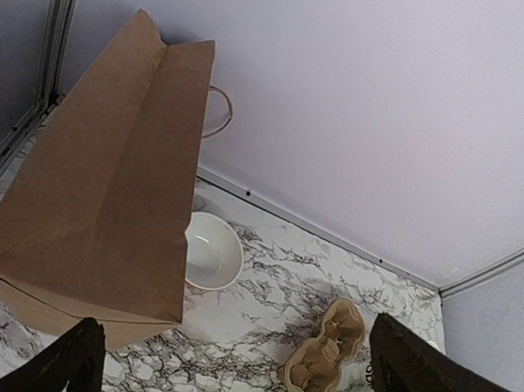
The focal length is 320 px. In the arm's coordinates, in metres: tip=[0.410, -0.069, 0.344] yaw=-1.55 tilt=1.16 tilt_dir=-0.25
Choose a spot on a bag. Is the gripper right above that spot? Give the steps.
Bag: at (84, 241)
Spot straight below the gripper: (99, 359)
Error right in the image ≈ -0.050 m
Error up in the image ≈ 0.059 m
Image right, in the arm's axes = (cos(yaw), sin(yaw)) = (cos(-1.55), sin(-1.55)) = (0.021, -1.000)
Image up, in the arm's axes = (-sin(yaw), cos(yaw)) = (1.000, 0.021)
Move = error right × image right + error up × image up = -0.050 × (0.021, -1.000) + 0.059 × (1.000, 0.021) = (0.058, 0.051) m
Target = tip + move = (0.410, -0.069) + (0.058, 0.051) = (0.468, -0.018) m
Length of the move = √(0.058² + 0.051²) = 0.077 m
Lined up (within 0.02 m)? 0.077 ≥ 0.02, so no
